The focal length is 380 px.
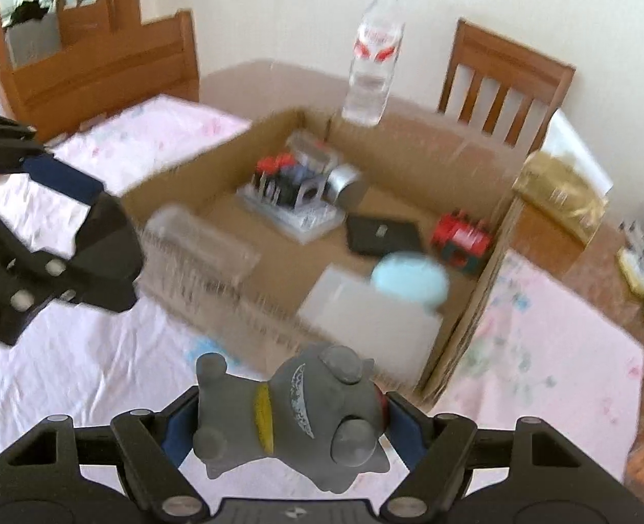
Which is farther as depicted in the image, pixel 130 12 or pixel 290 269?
pixel 130 12

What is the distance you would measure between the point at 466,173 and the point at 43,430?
0.364 m

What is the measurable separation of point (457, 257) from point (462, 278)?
0.062ft

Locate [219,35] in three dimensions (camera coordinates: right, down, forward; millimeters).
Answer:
(-446, -1067, 1496)

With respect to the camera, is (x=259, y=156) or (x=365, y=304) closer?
(x=365, y=304)

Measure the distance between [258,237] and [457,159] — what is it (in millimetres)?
337

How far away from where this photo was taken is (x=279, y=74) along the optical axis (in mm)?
673

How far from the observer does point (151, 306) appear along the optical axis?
10.97 inches

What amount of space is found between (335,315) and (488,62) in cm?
112.3

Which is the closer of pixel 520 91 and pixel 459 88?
pixel 520 91

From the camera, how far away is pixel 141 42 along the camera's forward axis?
22.06 inches

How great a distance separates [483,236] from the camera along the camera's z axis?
1.047 feet

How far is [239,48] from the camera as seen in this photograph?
4.920 feet

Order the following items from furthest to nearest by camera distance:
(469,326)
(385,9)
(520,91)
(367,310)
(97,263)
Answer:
(520,91) > (385,9) > (367,310) > (469,326) > (97,263)

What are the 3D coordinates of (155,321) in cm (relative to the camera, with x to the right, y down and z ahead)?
(-12.7, 4.4, 26.9)

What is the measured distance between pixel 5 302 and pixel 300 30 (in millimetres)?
1536

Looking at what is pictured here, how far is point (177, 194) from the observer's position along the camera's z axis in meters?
0.300

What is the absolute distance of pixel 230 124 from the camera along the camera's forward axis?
1.611 feet

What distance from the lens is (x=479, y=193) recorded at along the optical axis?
0.342 metres

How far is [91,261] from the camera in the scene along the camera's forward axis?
0.155 metres

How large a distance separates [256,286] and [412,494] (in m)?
0.241

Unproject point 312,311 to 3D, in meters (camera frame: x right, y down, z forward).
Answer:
(-0.006, 0.029, 0.224)

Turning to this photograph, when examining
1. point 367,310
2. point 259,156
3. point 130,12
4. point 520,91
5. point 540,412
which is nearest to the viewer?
point 367,310
